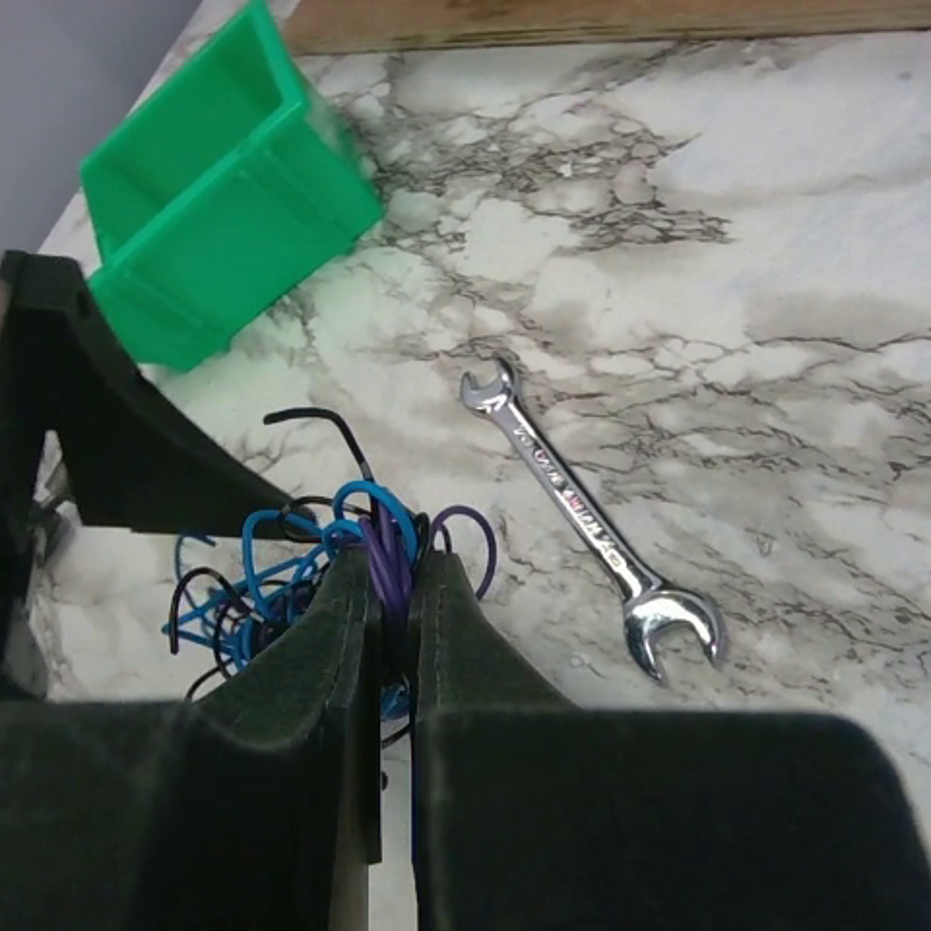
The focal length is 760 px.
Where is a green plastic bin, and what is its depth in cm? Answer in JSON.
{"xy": [227, 189], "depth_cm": 34.3}
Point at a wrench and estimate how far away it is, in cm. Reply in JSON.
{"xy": [654, 606], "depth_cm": 23.6}
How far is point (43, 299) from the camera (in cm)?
18.0
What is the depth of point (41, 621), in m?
0.41
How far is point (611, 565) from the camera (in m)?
0.25
